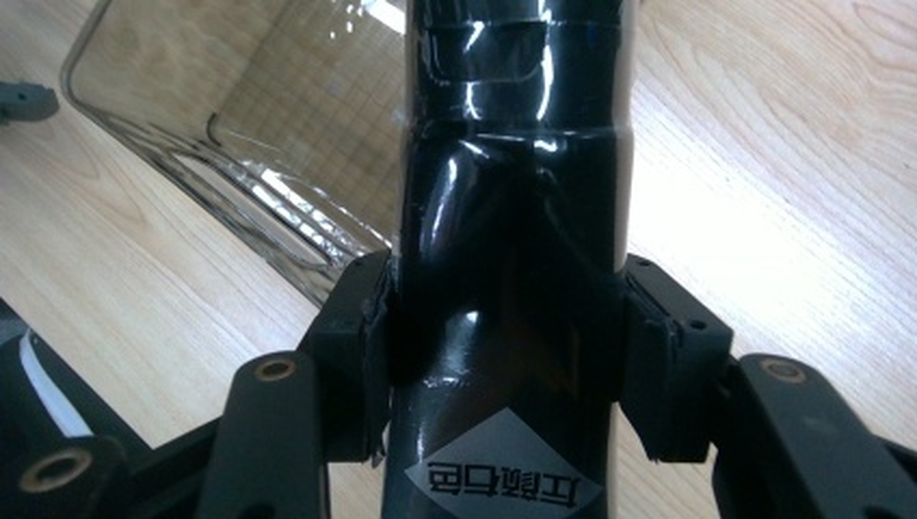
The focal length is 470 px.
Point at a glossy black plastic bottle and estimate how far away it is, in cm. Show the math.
Position in the image: (504, 362)
Edge pixels: (397, 253), (622, 265)
Size in the image = sqrt((622 - 397)^2 + (265 - 253)^2) = 225 px
Real size ≈ 3.8 cm
Distance = focal length * real size / size in the image = 470 * 3.8 / 225 = 7.9 cm
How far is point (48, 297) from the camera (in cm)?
27.4
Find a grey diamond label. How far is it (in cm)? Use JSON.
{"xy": [498, 476], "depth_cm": 7.8}
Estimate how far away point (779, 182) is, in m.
0.200
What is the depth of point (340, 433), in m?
0.073
